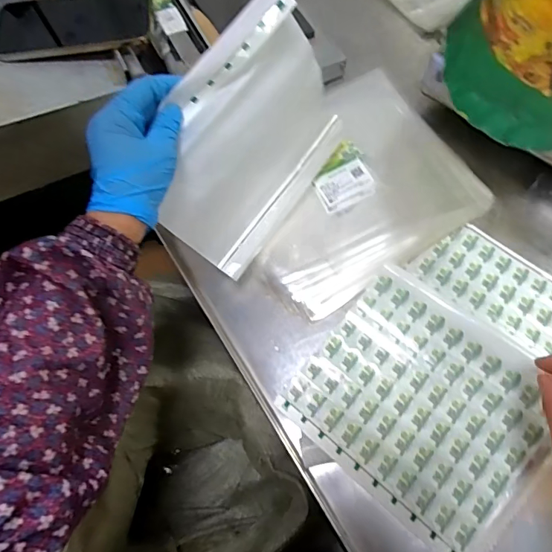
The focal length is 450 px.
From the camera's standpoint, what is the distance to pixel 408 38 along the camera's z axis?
597 millimetres

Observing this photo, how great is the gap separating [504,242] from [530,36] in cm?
22.1

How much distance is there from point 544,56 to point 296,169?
0.939 ft

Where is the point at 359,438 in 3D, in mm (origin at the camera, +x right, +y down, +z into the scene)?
(78, 150, 419)

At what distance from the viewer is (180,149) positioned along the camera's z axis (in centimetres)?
38.3

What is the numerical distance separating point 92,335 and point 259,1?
0.285m

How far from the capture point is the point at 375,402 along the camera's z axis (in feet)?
1.405

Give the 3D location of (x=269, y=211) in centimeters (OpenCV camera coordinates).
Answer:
(-0.6, -6.9, 47.2)

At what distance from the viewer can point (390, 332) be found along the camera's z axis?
44.7cm

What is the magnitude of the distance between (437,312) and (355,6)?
492mm

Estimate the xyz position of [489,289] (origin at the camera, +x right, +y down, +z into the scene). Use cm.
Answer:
(23.2, 1.4, 47.7)

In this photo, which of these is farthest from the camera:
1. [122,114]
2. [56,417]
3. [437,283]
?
[437,283]

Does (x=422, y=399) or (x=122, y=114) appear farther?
(x=422, y=399)

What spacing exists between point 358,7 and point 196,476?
0.715 metres

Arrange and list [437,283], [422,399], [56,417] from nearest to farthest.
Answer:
1. [56,417]
2. [422,399]
3. [437,283]

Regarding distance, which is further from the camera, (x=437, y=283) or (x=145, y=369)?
(x=437, y=283)

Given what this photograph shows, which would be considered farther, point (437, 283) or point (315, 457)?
point (437, 283)

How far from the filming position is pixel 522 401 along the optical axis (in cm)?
41.4

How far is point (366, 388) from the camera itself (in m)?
0.431

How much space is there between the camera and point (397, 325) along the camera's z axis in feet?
1.467

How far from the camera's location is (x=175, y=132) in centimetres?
37.0

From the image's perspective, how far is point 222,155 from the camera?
0.406 metres

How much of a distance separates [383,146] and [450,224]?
0.121 meters
